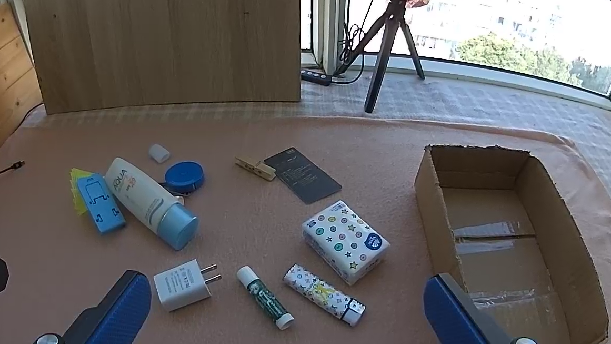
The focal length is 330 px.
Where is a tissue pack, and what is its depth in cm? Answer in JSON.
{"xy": [345, 242], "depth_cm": 30.3}
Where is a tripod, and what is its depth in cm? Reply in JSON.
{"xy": [390, 21], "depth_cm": 46.2}
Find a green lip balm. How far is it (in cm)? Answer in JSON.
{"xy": [266, 297], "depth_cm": 27.9}
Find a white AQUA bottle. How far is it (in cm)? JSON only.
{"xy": [150, 202], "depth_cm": 33.2}
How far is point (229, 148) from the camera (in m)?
0.452
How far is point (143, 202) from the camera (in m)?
0.335
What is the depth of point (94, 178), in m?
0.356
